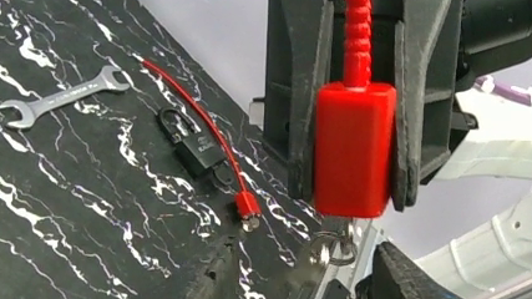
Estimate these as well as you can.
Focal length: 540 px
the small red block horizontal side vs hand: right
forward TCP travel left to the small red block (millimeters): 12
